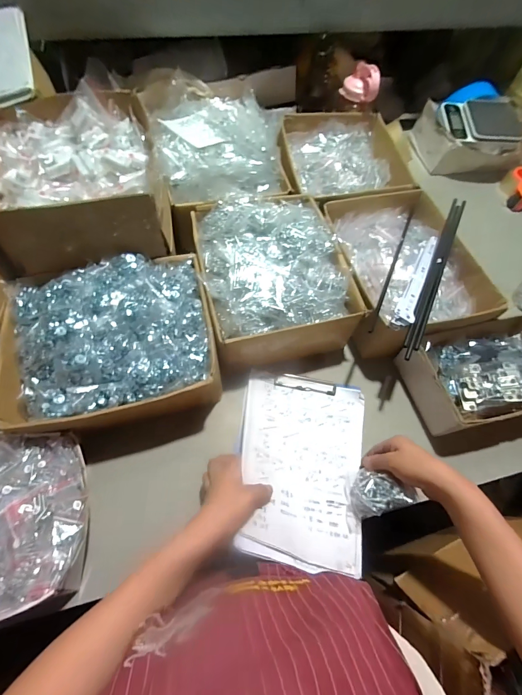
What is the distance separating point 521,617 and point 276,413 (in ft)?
1.225

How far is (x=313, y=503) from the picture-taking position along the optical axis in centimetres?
51.0

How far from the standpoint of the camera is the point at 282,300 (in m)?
0.537

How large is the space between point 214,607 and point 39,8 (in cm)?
103.2

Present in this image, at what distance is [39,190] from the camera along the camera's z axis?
53.3cm

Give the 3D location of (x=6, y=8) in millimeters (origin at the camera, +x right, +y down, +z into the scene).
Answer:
(-472, -630, 605)

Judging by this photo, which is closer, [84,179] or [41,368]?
[41,368]

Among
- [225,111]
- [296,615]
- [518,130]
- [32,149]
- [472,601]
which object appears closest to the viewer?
[296,615]

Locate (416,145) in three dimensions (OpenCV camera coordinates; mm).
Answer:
(462, -599, 966)

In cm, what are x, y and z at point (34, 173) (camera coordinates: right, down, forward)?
(-37.0, -28.5, 53.2)

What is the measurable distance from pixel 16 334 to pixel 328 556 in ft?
1.920

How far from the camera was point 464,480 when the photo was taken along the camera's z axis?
414 millimetres

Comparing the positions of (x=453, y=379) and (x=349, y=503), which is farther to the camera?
(x=453, y=379)

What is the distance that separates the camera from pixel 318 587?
1.019 ft

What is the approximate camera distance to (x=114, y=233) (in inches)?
21.99

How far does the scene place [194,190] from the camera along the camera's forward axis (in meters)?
0.662

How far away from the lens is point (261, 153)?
70.5 centimetres

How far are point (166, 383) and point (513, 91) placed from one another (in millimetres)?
1315

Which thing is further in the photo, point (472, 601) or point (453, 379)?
point (453, 379)

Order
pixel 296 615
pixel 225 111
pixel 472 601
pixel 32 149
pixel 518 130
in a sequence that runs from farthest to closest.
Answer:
1. pixel 518 130
2. pixel 225 111
3. pixel 32 149
4. pixel 472 601
5. pixel 296 615

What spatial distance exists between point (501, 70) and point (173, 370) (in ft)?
4.610

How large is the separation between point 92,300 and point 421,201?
69.4 cm

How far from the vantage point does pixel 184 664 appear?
0.230 metres
